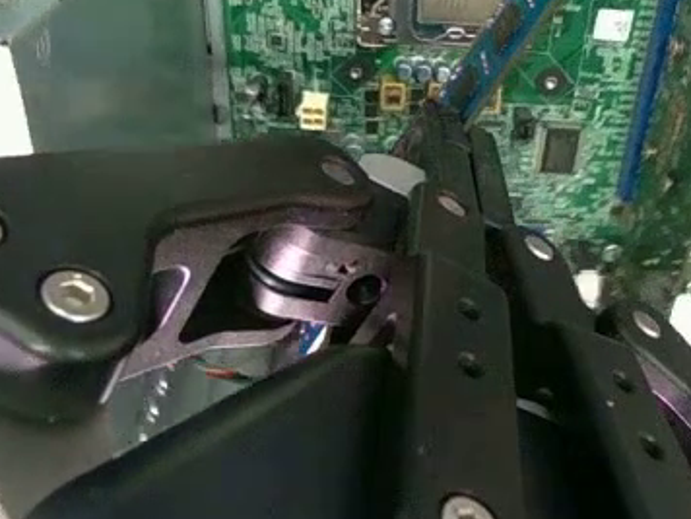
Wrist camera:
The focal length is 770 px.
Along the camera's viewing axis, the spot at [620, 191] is 312 mm out.
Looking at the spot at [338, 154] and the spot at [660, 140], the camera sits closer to the spot at [338, 154].
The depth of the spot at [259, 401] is 79 mm.
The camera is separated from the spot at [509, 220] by 137 mm.
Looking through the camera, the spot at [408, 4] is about 269 mm away.
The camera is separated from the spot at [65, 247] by 80 mm.
